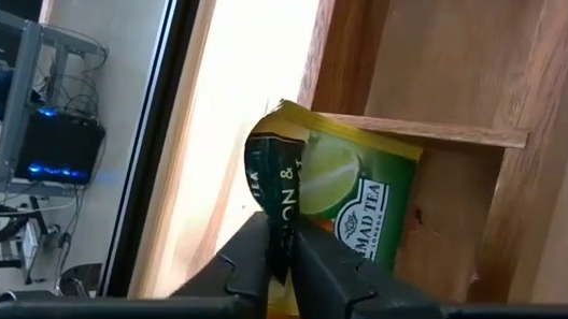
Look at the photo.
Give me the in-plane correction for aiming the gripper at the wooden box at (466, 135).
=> 0.048 m right, then 0.032 m up
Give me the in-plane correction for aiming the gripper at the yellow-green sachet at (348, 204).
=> 0.020 m right, then 0.007 m up
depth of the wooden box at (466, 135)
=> 0.093 m
